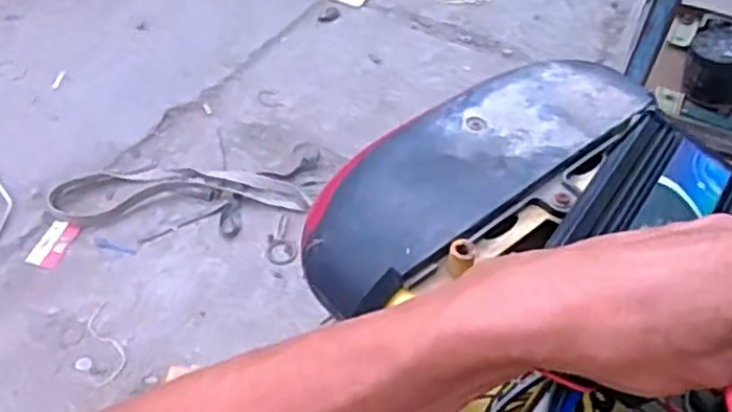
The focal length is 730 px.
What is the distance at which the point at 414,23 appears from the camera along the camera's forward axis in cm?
156.3

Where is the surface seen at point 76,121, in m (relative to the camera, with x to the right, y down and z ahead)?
(-0.515, -0.150, 1.302)

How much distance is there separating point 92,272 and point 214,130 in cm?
35.4

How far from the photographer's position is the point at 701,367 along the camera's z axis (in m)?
0.282

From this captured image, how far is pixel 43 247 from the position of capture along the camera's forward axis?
1143 millimetres

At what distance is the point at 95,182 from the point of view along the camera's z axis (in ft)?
4.044

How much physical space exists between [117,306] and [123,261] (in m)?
0.082

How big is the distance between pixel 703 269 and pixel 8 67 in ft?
4.545

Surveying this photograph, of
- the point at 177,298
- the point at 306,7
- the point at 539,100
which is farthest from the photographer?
the point at 306,7

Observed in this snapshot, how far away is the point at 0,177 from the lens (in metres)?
1.214

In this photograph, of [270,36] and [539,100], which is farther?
[270,36]

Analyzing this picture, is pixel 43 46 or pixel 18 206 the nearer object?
pixel 18 206

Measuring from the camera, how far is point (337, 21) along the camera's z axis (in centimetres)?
155.4

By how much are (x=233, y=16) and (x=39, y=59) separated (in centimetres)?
39.3

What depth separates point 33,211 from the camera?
1176mm

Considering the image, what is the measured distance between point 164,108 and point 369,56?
418 millimetres

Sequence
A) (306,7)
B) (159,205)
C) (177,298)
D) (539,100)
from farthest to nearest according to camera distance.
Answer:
1. (306,7)
2. (159,205)
3. (177,298)
4. (539,100)

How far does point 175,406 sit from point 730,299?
0.719ft

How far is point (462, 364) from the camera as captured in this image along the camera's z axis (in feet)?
0.916

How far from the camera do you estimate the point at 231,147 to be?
4.319 feet

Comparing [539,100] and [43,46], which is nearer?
[539,100]

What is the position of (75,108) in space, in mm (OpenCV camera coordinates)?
(-526, -177, 1326)

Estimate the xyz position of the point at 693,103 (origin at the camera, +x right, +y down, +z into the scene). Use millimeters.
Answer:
(554, -174, 1235)
